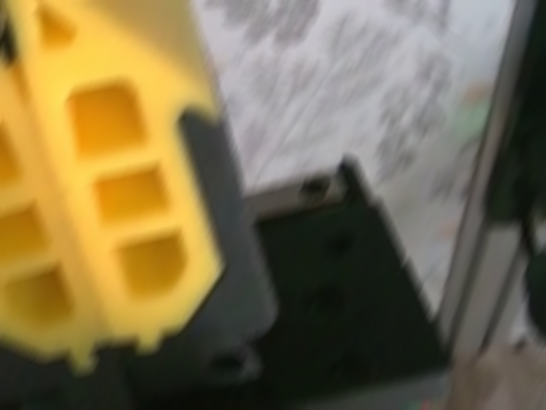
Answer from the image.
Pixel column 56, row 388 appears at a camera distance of 5.0 inches.
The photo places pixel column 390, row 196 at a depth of 21.0 inches.
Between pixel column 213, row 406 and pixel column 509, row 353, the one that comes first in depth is pixel column 213, row 406.
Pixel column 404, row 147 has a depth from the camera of 19.3 inches.
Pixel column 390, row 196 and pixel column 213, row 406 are 15.9 inches apart.
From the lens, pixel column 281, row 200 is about 7.0 inches away.
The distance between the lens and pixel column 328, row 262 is 6.2 inches.
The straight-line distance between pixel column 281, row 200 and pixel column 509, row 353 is 24.3 inches.
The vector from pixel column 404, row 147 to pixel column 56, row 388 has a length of 15.1 inches.
